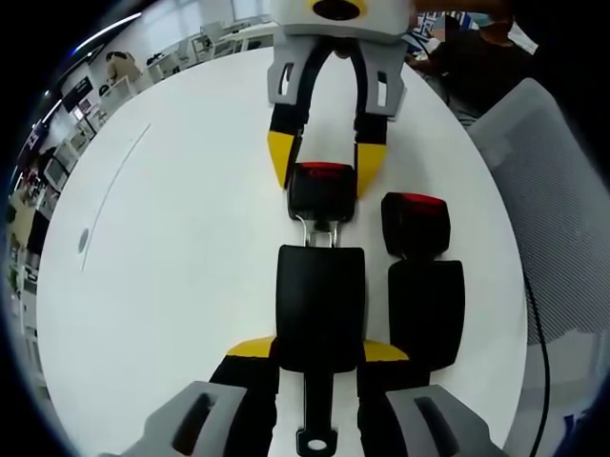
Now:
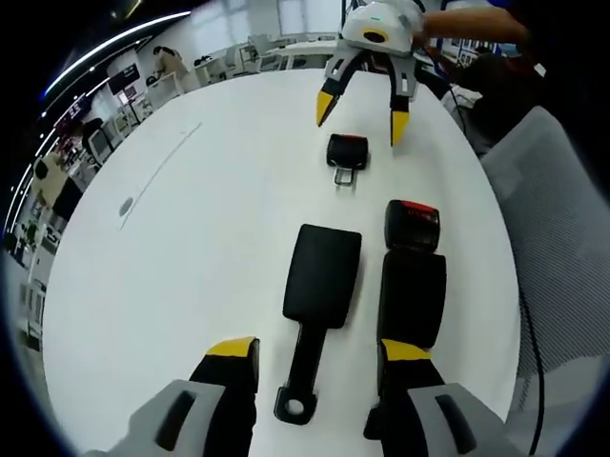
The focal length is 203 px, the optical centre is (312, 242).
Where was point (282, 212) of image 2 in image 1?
[252, 225]
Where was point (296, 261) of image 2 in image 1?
[285, 301]
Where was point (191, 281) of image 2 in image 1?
[165, 328]
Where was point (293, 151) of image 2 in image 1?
[254, 142]
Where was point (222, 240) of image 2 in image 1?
[187, 272]
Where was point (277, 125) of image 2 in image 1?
[233, 112]
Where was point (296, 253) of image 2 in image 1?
[282, 290]
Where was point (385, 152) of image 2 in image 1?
hidden
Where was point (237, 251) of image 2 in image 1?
[208, 285]
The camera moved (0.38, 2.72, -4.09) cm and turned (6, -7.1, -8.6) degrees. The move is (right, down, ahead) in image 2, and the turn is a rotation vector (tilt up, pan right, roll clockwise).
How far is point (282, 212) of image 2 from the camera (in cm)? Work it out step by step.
Same point in image 1: (252, 225)
Lens distortion: small
Corrected for the turn = (252, 225) rotated by (-6, 7.1, 8.6) degrees = (280, 240)
Parallax in y = 240 - 212 = 28 px
Pixels from centre = 240 - 242 = -2 px
Depth = (focal length * move down - pixels from centre * move ahead) / parallax = (203 * 2.72 - (-2) * (-4.09)) / 28 = (552.16 - 8.18) / 28 = 543.98 / 28 = 19.4 cm
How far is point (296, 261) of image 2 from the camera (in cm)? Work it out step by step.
Same point in image 1: (285, 301)
Lens distortion: small
Corrected for the turn = (285, 301) rotated by (-6, 7.1, 8.6) degrees = (299, 321)
Parallax in y = 321 - 261 = 60 px
Pixels from centre = 321 - 242 = 79 px
Depth = (focal length * move down - pixels from centre * move ahead) / parallax = (203 * 2.72 - 79 * (-4.09)) / 60 = (552.16 - (-323.11)) / 60 = 875.27 / 60 = 14.6 cm
